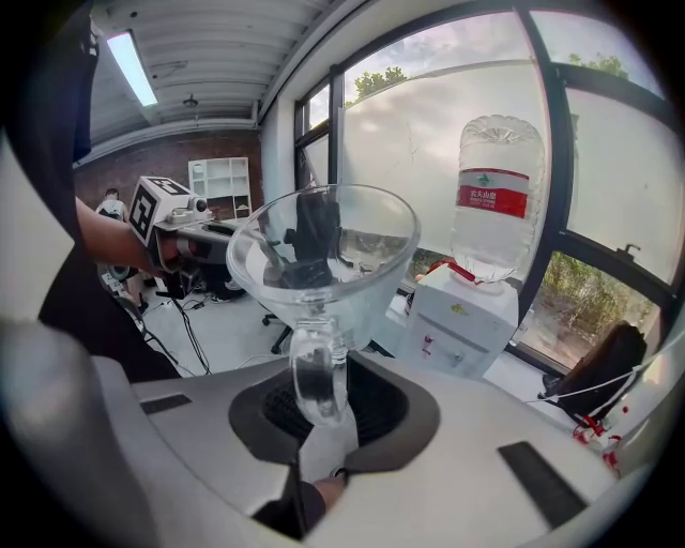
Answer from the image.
From the lens, the point at 446,278 is about 1.5ft away.
The picture puts the point at 302,133 at a depth of 6.2ft.
The point at 477,377 is at a depth of 1.2ft.
The point at 352,163 lies at roughly 4.5ft from the camera.
Of the point at 424,238 and the point at 247,309, the more remote from the camera is the point at 247,309.
The scene depth at the point at 294,155 is 6.8ft.
